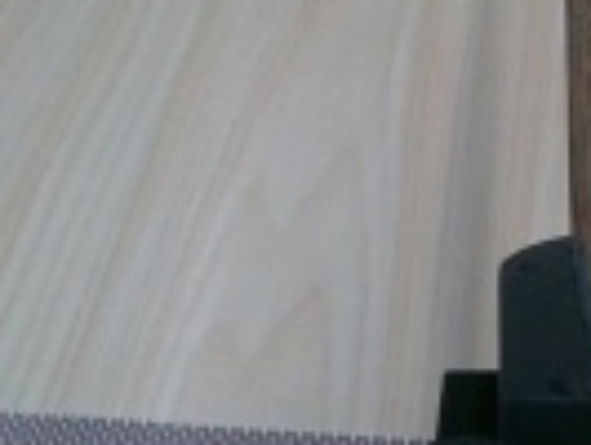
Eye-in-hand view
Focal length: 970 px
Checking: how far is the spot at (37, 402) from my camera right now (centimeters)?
Estimated at 23.6 centimeters.
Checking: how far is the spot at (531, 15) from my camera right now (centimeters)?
Estimated at 26.2 centimeters.
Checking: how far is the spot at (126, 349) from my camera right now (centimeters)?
Estimated at 23.8 centimeters.
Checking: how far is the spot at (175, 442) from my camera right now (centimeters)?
Estimated at 22.1 centimeters.
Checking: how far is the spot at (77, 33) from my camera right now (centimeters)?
Estimated at 30.2 centimeters.
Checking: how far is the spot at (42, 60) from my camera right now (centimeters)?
Estimated at 29.9 centimeters.
